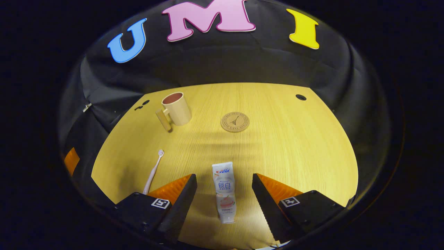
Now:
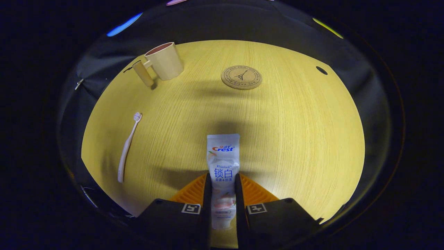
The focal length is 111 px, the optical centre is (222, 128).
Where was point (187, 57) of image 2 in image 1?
[192, 104]
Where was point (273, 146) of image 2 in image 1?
[259, 167]
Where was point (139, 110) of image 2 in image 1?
[161, 147]
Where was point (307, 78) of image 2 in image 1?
[286, 111]
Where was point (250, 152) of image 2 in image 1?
[244, 173]
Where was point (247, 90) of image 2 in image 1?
[239, 132]
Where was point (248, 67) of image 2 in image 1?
[239, 112]
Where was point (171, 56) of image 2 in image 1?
[183, 106]
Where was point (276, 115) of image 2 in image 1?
[260, 146]
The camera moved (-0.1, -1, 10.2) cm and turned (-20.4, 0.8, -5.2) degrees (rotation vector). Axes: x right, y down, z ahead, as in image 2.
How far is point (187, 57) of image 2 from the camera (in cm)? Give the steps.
Match in image 1: (192, 104)
Lens distortion: too large to triangulate
Estimated depth ~ 29.7 cm
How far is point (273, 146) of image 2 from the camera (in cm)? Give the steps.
Match in image 1: (259, 167)
Lens distortion: too large to triangulate
Estimated depth ~ 16.2 cm
